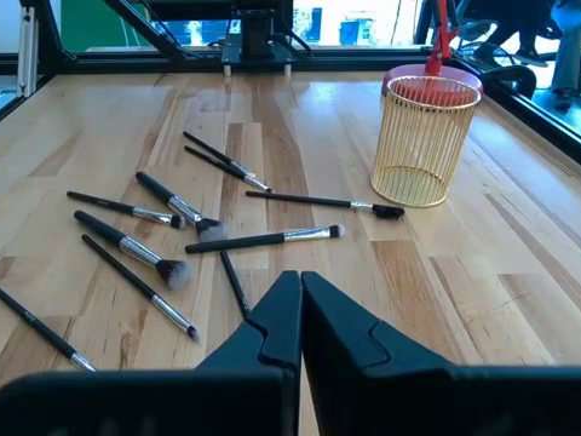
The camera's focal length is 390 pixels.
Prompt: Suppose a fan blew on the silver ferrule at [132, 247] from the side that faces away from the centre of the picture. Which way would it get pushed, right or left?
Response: right

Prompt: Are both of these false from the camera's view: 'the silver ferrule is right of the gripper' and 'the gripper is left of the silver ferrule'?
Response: yes

